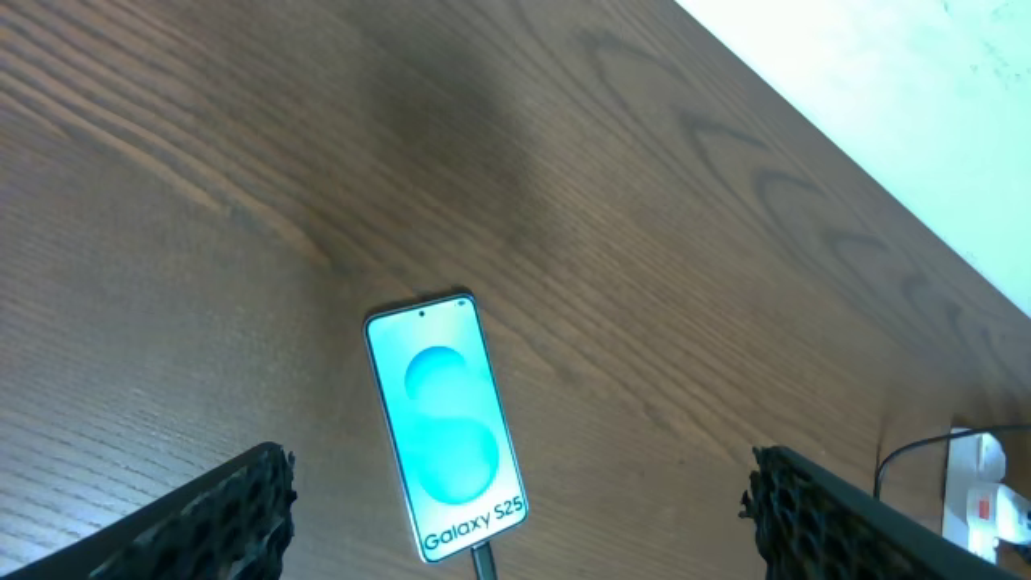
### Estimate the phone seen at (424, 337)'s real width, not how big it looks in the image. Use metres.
0.068 metres

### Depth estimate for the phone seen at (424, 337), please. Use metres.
0.310 metres

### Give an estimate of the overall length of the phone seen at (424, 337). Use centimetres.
14.5 centimetres

